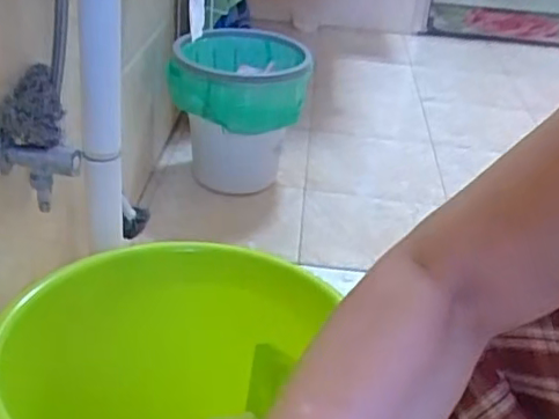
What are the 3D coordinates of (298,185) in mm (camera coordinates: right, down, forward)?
(40, -51, 1499)

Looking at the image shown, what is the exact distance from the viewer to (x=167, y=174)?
1.38 meters

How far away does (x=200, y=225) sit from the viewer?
143.4 centimetres

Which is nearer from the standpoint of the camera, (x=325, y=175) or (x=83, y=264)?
(x=83, y=264)

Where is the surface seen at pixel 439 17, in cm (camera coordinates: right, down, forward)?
(60.1, -72.2, 265.1)

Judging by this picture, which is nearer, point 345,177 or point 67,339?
point 67,339

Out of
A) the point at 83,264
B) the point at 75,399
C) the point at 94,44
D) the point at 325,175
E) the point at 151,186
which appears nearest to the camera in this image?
the point at 83,264

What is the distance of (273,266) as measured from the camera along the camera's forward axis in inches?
28.38

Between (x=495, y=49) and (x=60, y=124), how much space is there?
1.95m

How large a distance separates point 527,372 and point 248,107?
87.8 cm

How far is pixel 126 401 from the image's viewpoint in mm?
737

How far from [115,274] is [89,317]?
0.05 m

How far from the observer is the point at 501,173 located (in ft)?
1.09

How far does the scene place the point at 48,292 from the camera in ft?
2.10

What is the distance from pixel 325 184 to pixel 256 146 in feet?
0.64

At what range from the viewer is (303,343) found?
765 mm

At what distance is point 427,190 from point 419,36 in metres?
1.07

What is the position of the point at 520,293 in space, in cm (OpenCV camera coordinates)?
(10.6, 3.7, 31.0)

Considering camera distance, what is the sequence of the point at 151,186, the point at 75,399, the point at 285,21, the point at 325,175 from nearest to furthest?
1. the point at 75,399
2. the point at 151,186
3. the point at 325,175
4. the point at 285,21

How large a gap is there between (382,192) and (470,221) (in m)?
1.15

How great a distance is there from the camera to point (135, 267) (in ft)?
2.18

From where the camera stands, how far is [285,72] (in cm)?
123.8

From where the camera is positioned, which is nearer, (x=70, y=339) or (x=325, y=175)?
(x=70, y=339)
